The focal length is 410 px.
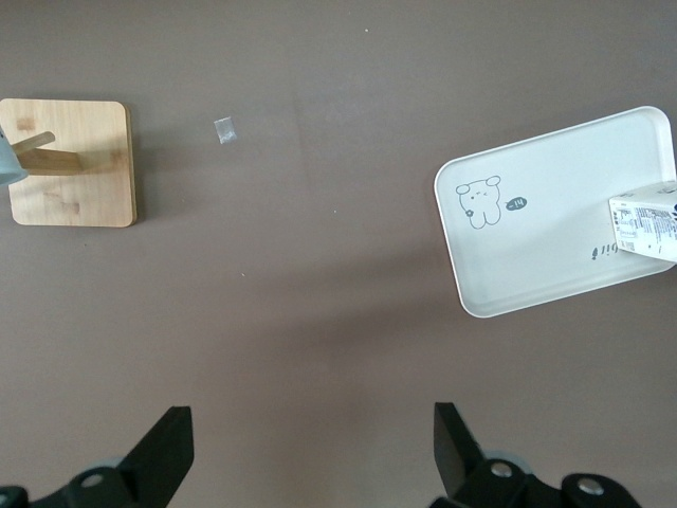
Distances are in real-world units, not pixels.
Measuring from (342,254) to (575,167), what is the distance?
12.88 inches

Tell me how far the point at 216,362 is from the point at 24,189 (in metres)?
0.342

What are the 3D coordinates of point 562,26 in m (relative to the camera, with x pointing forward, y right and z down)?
(0.504, 0.274, -0.287)

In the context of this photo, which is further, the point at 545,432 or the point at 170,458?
the point at 545,432

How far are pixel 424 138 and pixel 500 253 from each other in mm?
185

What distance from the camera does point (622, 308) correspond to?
0.567 m

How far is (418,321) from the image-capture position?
57.2cm

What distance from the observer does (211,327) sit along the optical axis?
0.577m

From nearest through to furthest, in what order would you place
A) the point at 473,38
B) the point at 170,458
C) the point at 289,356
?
the point at 170,458
the point at 473,38
the point at 289,356

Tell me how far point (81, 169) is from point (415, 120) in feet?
1.438

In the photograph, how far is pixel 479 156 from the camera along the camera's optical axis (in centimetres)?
53.1

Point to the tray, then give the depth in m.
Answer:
[541, 243], 0.550 m

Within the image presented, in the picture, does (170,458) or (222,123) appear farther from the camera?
(222,123)

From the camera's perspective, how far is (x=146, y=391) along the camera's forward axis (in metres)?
0.595

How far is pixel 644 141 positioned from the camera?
0.526 m

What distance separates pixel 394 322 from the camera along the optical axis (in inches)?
22.56

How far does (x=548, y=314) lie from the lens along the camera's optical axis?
22.40 inches

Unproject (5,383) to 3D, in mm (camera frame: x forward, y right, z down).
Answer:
(595, -491, 183)
